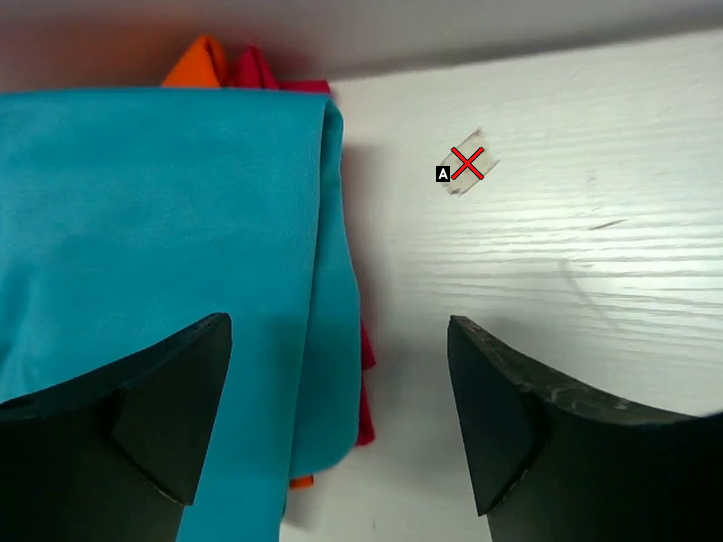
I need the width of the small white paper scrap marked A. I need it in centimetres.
2.0
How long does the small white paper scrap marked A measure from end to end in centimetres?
2.9
